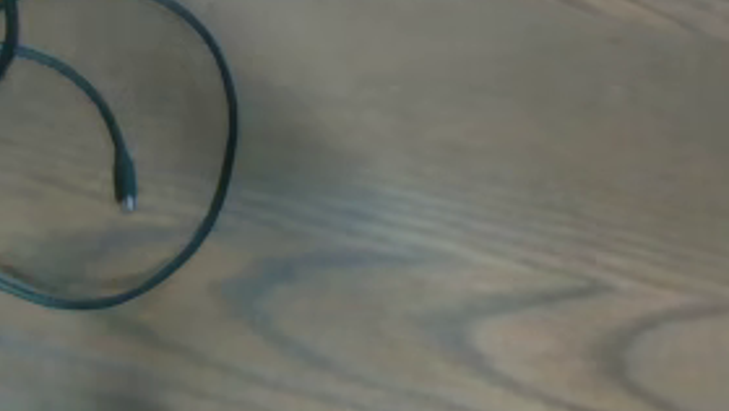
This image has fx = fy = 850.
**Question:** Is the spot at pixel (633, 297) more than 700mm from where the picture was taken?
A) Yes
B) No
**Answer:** B)

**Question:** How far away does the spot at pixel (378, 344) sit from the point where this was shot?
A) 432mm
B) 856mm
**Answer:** A)

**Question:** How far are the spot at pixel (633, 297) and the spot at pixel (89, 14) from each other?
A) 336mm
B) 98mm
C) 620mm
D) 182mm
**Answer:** A)

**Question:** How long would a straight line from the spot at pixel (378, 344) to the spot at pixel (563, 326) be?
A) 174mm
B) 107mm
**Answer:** B)

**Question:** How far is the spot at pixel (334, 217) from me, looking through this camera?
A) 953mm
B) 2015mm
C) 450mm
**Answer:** C)

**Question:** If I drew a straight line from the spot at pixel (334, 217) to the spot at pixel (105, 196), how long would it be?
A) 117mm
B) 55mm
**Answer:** A)

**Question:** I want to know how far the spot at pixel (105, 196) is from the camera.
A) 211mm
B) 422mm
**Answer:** B)

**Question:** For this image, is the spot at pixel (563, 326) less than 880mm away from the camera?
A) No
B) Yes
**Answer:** B)

